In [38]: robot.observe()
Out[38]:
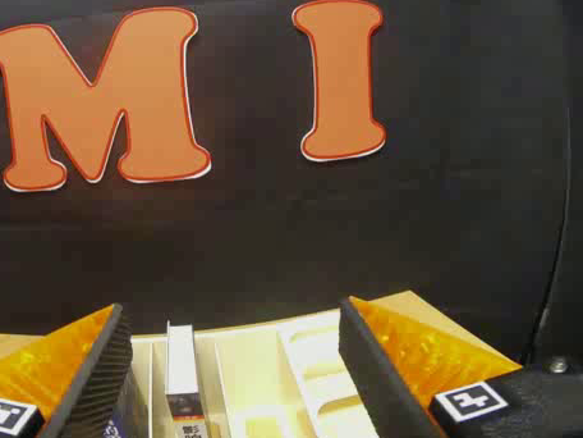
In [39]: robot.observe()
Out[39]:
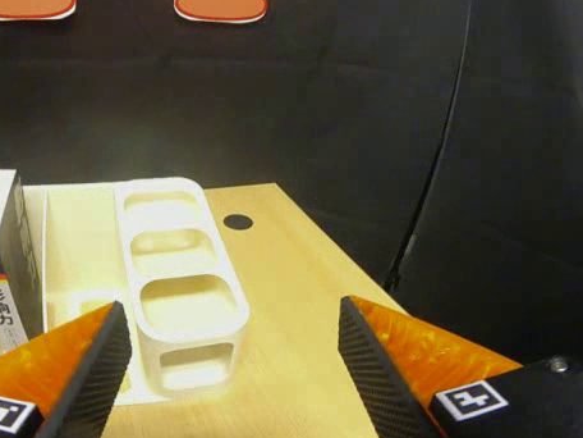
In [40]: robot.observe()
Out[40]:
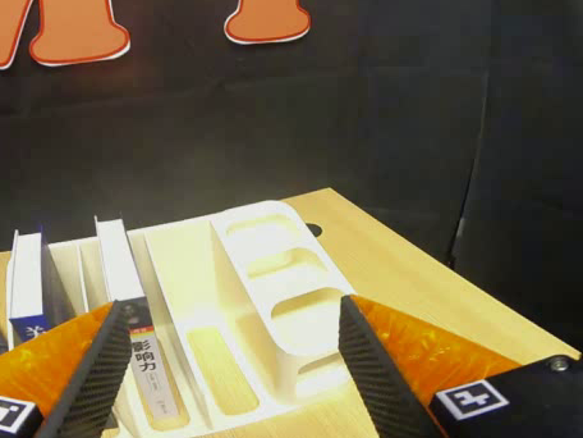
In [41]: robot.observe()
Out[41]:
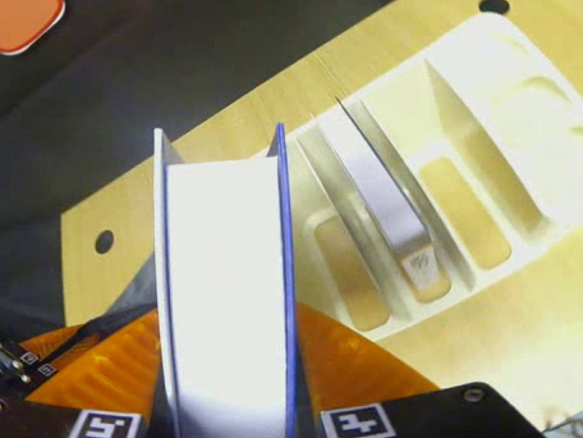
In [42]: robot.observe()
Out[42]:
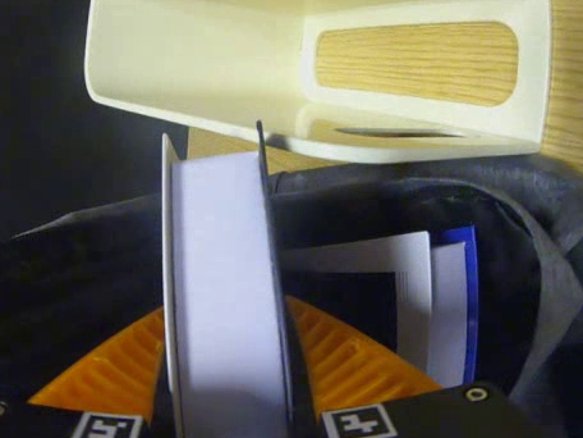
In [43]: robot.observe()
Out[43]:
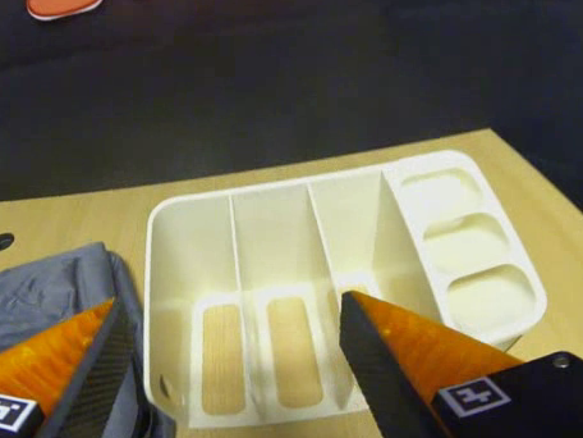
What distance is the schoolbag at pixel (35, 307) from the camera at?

Looks like 48.0 centimeters.

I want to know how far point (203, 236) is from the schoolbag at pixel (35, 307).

Looks like 28.3 centimeters.

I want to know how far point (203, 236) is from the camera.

It's 44.2 centimeters away.

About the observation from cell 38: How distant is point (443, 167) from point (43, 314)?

I'd say 92.8 centimeters.

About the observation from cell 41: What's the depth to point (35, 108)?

Looks like 54.9 centimeters.

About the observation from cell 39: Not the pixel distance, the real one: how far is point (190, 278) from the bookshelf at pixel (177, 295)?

They're about 2.9 centimeters apart.

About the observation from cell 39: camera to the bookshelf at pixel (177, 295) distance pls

Close to 41.2 centimeters.

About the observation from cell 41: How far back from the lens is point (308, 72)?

Roughly 68.8 centimeters from the viewpoint.

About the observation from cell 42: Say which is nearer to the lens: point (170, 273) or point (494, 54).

It's point (170, 273).

